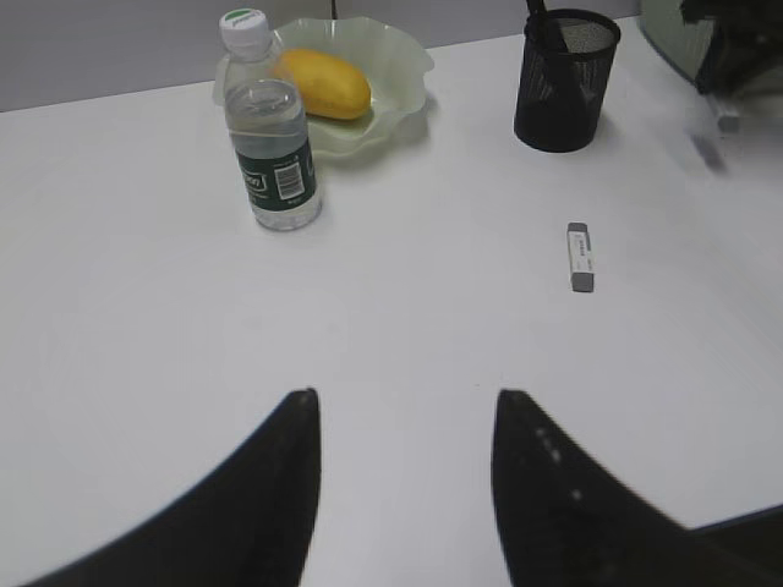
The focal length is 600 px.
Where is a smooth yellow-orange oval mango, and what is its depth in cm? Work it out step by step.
Position in the image: (333, 86)
Edges: (318, 114), (330, 55)
Apparent span = sqrt((330 - 318)^2 + (114 - 55)^2) = 60 px
Real span: about 6.0 cm
Distance = focal length * real span / apparent span = 600 * 6.0 / 60 = 60.0 cm
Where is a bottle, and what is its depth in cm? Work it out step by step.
Position in the image: (262, 104)
Edges: (228, 130), (303, 108)
Apparent span = sqrt((303 - 228)^2 + (130 - 108)^2) = 78 px
Real span: about 5.6 cm
Distance = focal length * real span / apparent span = 600 * 5.6 / 78 = 43.1 cm
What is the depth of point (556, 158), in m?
0.565
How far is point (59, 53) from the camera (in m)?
0.618
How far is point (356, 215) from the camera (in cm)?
52.0
